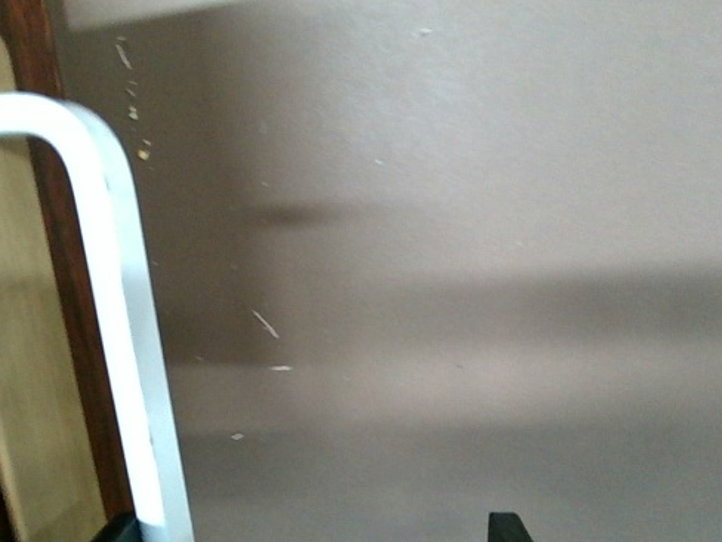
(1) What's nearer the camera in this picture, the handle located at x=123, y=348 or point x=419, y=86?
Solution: the handle located at x=123, y=348
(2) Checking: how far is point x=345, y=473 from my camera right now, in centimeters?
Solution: around 29.1 centimeters
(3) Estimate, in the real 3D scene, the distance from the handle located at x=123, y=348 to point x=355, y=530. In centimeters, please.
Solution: around 21.4 centimeters
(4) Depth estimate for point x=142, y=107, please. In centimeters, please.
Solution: around 27.8 centimeters
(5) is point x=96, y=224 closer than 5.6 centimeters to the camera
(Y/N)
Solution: N
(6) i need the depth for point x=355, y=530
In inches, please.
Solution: around 11.7 inches
